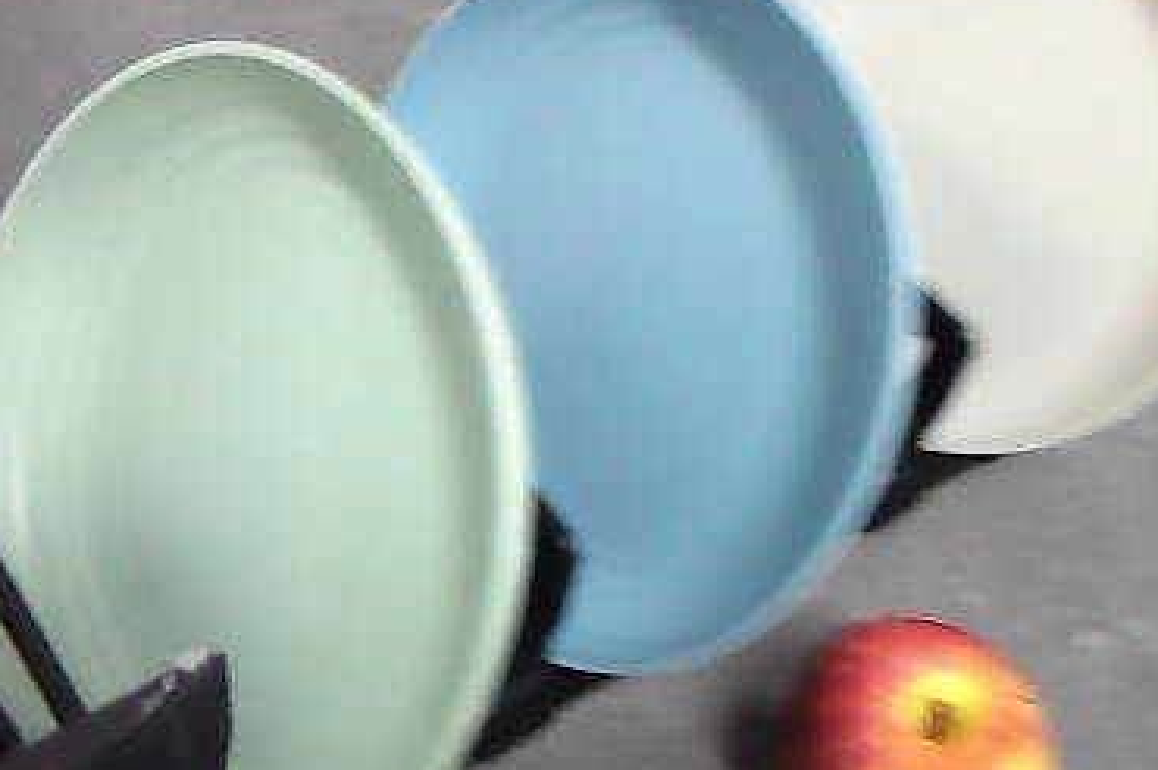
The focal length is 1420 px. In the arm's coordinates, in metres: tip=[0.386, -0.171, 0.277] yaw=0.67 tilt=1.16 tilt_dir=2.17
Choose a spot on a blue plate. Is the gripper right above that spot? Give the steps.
Blue plate: at (668, 170)
Spot straight below the gripper: below the image
Offset right in the image ≈ 0.006 m
Offset up in the image ≈ 0.262 m
Image right, in the arm's axes = (cos(yaw), sin(yaw)) = (cos(0.67), sin(0.67)) = (0.784, 0.621)
Image up, in the arm's axes = (-sin(yaw), cos(yaw)) = (-0.621, 0.784)
Move = offset right * image right + offset up * image up = 0.006 * (0.784, 0.621) + 0.262 * (-0.621, 0.784) = (-0.158, 0.209) m
New position = tip + move = (0.386, -0.171) + (-0.158, 0.209) = (0.228, 0.038) m
Length of the move = sqrt((-0.158)^2 + 0.209^2) = 0.262 m
Lined up (within 0.02 m)? 0.262 >= 0.02, so no
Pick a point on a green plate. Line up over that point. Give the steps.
Green plate: at (236, 408)
Spot straight below the gripper: below the image
Offset right in the image ≈ -0.099 m
Offset up in the image ≈ 0.187 m
Image right, in the arm's axes = (cos(yaw), sin(yaw)) = (cos(0.67), sin(0.67)) = (0.784, 0.621)
Image up, in the arm's axes = (-sin(yaw), cos(yaw)) = (-0.621, 0.784)
Move = offset right * image right + offset up * image up = -0.099 * (0.784, 0.621) + 0.187 * (-0.621, 0.784) = (-0.194, 0.085) m
New position = tip + move = (0.386, -0.171) + (-0.194, 0.085) = (0.192, -0.086) m
Length of the move = sqrt((-0.194)^2 + 0.085^2) = 0.212 m
Lined up to begin with (within 0.02 m)? 0.212 >= 0.02, so no
